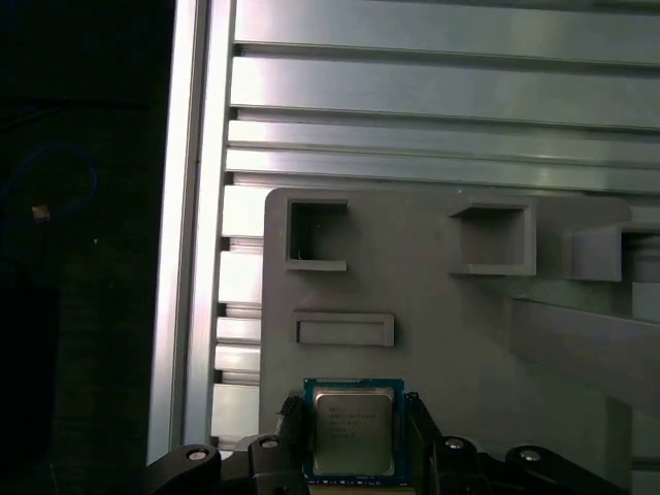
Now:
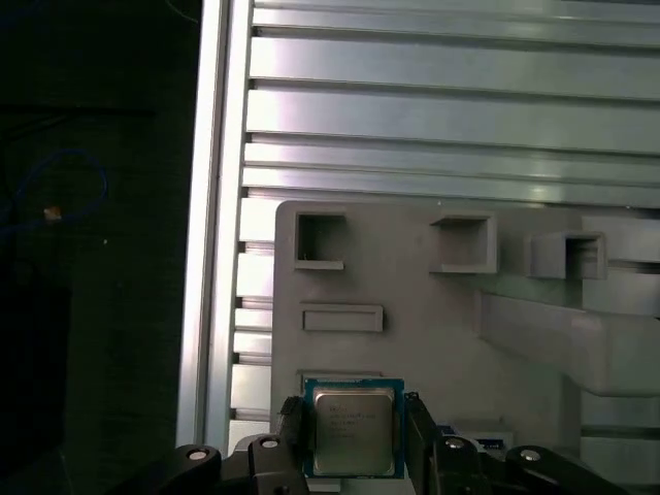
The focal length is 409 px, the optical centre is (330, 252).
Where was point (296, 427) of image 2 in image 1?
on the gripper
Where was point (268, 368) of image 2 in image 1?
[256, 388]
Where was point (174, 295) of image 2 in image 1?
hidden
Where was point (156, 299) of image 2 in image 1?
[148, 301]
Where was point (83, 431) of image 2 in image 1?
[72, 438]
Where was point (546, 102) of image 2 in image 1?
[586, 72]
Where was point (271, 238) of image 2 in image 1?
[260, 233]
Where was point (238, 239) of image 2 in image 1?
[221, 234]
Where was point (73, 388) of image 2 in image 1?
[62, 393]
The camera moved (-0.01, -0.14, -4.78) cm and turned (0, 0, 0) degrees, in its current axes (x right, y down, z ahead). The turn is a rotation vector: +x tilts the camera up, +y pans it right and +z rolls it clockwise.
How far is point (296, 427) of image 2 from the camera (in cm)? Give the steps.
Match in image 1: it moves with the camera, so can't triangulate
Estimated depth ≈ 12.5 cm
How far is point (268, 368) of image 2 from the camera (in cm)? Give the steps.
Match in image 1: (256, 388)
Lens distortion: small
Without the rotation = (256, 388) rotated by (0, 0, 0) degrees = (256, 388)
Disparity in y = 388 - 368 = 20 px
Pixels from centre = 388 - 252 = 136 px
Depth = (focal length * move down - pixels from centre * move ahead) / disparity = (409 * (-0.14) - 136 * (-4.78)) / 20 = (-57.26 - (-650.08)) / 20 = 592.82 / 20 = 29.6 cm
